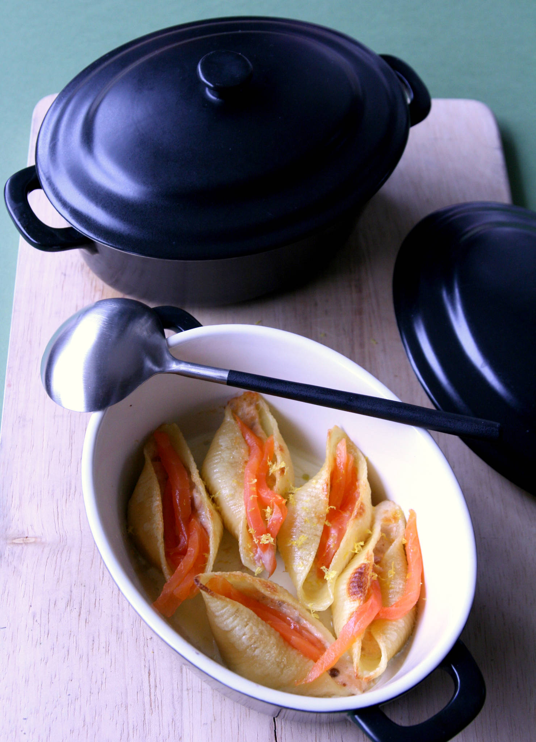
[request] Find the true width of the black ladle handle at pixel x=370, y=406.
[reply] 0.7 centimeters.
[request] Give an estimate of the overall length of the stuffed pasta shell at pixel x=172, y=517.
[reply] 7.3 centimeters.
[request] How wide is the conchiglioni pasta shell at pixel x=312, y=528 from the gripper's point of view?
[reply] 3.3 centimeters.
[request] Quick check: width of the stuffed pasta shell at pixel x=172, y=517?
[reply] 3.6 centimeters.
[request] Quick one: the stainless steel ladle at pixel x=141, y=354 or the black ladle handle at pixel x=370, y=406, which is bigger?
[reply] The stainless steel ladle.
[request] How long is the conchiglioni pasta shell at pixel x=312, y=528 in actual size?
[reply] 6.9 centimeters.
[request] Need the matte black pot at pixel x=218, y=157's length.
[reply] 17.8 centimeters.
